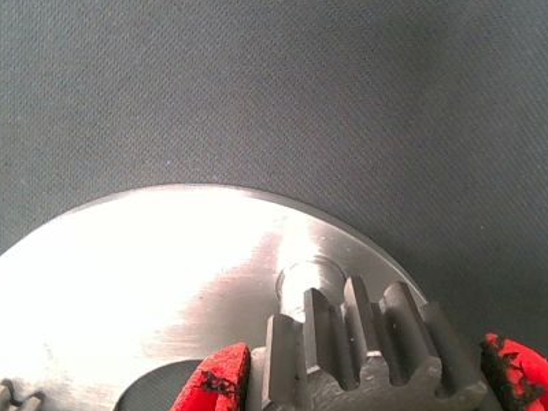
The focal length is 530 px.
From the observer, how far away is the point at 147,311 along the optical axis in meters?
0.131

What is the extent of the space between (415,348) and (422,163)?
6.0 centimetres

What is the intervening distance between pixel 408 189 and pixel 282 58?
43 millimetres

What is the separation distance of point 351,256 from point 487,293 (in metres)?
0.040

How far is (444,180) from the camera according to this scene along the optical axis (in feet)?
0.411

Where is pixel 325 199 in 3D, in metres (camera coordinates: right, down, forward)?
(0.013, -0.001, 0.128)

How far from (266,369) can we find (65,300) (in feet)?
0.230

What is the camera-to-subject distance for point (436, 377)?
0.072 m

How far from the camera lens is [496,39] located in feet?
0.376

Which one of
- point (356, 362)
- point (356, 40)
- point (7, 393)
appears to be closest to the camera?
point (356, 362)

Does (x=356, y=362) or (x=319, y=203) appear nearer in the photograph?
(x=356, y=362)

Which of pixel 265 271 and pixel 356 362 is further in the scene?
pixel 265 271

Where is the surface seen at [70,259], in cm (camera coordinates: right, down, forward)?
(-4.8, 1.3, 12.9)

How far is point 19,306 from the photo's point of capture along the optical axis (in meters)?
0.132

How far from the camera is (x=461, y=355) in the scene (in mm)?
79

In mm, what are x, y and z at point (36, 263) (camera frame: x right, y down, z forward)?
(-56, 14, 129)

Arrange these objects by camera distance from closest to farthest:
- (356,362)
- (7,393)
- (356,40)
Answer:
1. (356,362)
2. (356,40)
3. (7,393)

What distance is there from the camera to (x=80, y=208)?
12.7 centimetres

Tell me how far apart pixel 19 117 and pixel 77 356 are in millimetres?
59

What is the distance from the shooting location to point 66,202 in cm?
12.9

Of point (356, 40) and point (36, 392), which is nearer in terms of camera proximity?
point (356, 40)

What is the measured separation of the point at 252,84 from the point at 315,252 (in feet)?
0.137

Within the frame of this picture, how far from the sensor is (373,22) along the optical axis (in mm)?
115
